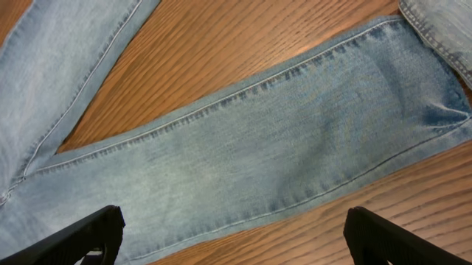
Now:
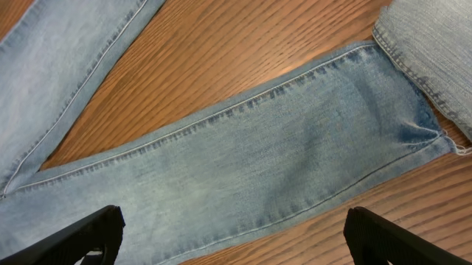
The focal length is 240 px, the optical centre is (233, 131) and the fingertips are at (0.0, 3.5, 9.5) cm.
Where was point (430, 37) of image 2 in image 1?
[466, 8]
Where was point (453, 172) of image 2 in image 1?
out of view
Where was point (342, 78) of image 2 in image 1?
[363, 57]
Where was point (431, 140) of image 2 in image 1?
[460, 122]
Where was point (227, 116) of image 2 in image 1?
[240, 99]
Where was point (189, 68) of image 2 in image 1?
[201, 49]
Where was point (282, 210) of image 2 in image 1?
[296, 195]
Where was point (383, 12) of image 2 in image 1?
out of view
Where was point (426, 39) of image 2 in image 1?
[461, 10]
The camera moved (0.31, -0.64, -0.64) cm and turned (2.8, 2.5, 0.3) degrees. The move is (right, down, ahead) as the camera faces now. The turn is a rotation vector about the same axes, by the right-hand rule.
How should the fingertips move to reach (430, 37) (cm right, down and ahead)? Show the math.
Same point in image 1: (466, 8)
Lens distortion: small, but the shift is too small to rely on once the turn is undone
Estimated depth ≈ 19.5 cm
Right of the camera ≈ 16.2 cm
Down from the camera ≈ -7.7 cm
Offset = (right, down, depth) - fingertips = (16.2, -7.7, 19.5) - (0.0, 3.5, 9.5) = (16.2, -11.2, 10.0) cm
Between the fingers? no
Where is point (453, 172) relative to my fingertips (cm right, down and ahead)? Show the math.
Same point in image 1: out of view, so can't triangulate
Estimated depth ≈ 21.7 cm
Right of the camera ≈ 20.2 cm
Down from the camera ≈ 3.8 cm
Offset = (right, down, depth) - fingertips = (20.2, 3.8, 21.7) - (0.0, 3.5, 9.5) = (20.2, 0.3, 12.2) cm
Between the fingers? no
